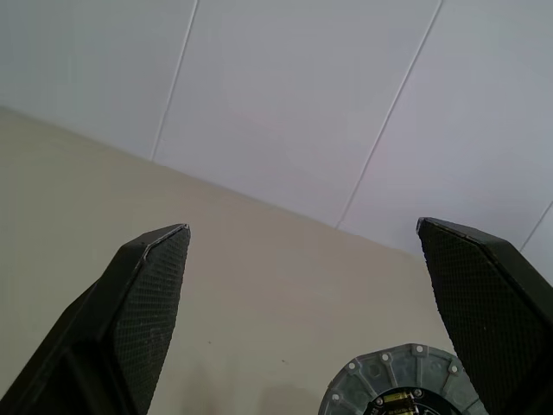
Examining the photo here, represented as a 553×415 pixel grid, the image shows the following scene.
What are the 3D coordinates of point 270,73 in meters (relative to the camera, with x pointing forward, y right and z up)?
(0.585, -0.002, 0.229)

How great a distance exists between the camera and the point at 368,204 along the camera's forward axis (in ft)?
2.194

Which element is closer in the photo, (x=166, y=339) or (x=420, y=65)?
(x=166, y=339)

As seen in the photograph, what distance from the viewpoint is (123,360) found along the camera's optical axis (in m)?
0.061

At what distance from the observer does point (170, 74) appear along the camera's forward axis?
583 mm

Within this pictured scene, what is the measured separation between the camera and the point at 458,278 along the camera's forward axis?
0.081 m

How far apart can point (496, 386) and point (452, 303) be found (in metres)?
0.020

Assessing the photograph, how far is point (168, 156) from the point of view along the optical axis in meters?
0.633

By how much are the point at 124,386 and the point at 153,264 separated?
0.024 metres

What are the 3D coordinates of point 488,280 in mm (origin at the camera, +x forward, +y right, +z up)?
(69, 45, -15)

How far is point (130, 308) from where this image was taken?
2.49 inches

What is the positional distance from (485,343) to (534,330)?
1.4cm

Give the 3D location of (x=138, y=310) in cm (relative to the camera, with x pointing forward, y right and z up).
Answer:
(6.7, -2.6, -2.0)

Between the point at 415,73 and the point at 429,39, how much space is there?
56mm

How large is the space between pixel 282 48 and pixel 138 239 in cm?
56.5

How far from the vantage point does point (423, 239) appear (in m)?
0.100

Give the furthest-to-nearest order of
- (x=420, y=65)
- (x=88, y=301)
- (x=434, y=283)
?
(x=420, y=65) → (x=434, y=283) → (x=88, y=301)

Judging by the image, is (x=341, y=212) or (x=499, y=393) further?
(x=341, y=212)

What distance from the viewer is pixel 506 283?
6.5 cm

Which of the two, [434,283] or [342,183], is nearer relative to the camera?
[434,283]

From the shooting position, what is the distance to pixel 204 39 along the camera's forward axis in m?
0.564

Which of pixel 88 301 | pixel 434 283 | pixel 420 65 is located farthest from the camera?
pixel 420 65

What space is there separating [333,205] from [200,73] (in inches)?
13.56
